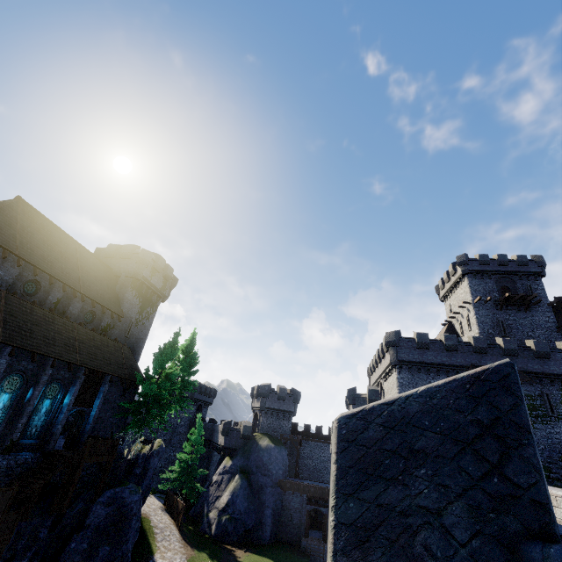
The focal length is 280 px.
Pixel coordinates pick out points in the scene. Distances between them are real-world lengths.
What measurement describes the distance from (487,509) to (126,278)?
36.3m

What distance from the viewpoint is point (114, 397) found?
1025 inches

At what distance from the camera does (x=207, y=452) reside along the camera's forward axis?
1943 inches

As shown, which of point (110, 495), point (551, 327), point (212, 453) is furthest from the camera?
point (212, 453)

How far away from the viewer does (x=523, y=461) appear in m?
1.70

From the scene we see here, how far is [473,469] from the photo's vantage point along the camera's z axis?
1718 millimetres

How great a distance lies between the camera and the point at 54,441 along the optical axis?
65.7 feet

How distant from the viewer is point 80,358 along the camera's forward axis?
72.4 ft

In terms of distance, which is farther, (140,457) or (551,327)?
(551,327)

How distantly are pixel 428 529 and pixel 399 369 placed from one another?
1360 inches

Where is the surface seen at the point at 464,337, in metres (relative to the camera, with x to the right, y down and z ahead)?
(27.75, 8.59, 42.59)

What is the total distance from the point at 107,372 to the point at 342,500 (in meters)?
28.2

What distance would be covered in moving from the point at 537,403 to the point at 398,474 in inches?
1541

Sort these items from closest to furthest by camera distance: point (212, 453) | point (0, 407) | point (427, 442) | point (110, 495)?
point (427, 442) → point (0, 407) → point (110, 495) → point (212, 453)

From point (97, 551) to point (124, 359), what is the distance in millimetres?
14024

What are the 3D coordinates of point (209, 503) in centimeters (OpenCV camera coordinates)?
(-875, 2723, 3438)

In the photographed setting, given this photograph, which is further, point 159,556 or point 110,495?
point 159,556

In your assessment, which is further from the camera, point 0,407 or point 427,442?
point 0,407

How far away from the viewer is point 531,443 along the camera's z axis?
1.74 meters

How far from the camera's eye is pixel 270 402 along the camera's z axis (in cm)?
4328

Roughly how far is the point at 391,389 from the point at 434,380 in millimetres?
5281

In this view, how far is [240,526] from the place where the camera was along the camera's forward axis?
103 feet

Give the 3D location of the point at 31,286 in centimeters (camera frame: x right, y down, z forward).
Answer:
(-1913, 44, 2152)
